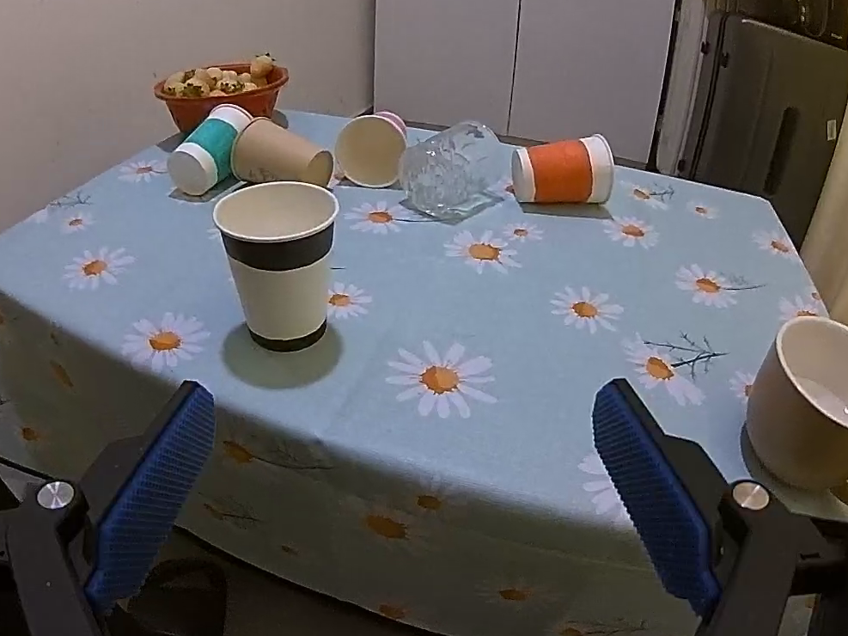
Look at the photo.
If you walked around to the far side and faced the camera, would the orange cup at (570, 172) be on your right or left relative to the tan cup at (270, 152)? Left
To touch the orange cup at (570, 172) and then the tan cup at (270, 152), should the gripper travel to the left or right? Left
